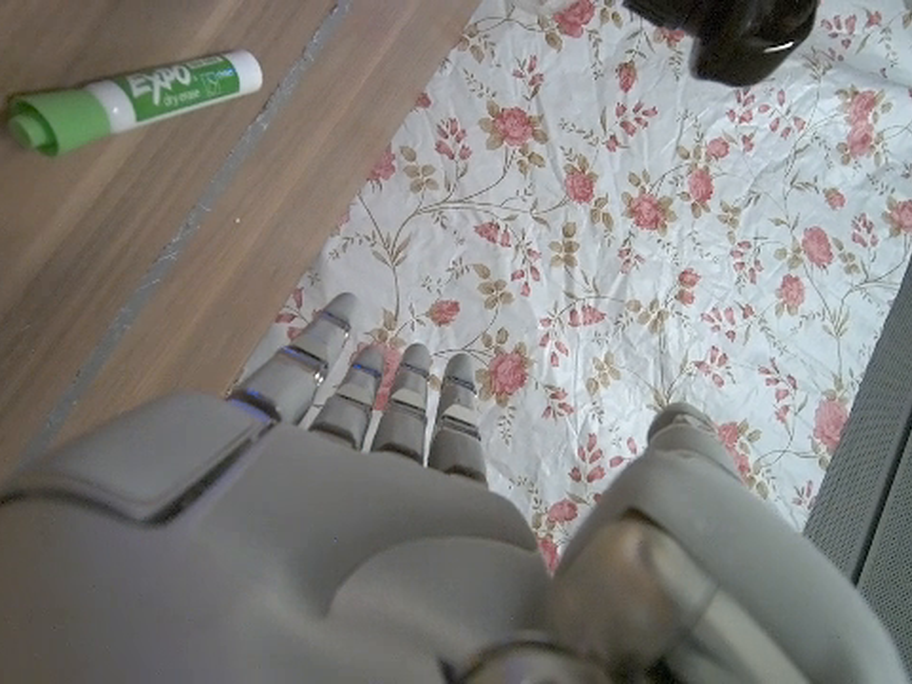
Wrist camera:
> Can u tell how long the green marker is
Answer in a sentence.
I'd say 115 mm.
